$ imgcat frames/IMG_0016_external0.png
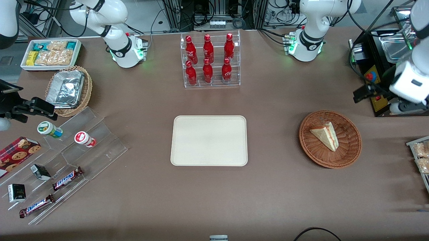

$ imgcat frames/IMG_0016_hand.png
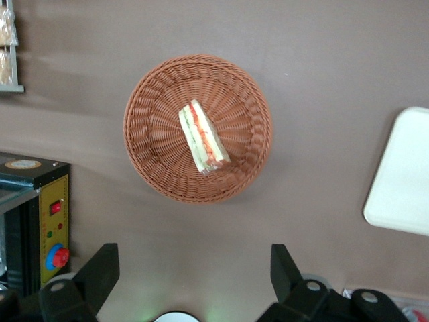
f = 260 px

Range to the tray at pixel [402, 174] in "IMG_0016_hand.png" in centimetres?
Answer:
Depth: 56.1 centimeters.
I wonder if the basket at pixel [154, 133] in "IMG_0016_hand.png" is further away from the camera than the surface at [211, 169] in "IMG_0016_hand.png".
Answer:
Yep
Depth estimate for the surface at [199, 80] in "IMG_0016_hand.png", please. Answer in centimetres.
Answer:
About 52.4 centimeters.
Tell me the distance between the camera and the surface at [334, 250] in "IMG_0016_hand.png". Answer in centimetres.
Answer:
Around 61.9 centimeters.
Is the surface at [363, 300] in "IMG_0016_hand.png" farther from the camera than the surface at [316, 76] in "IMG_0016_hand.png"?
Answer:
Nope
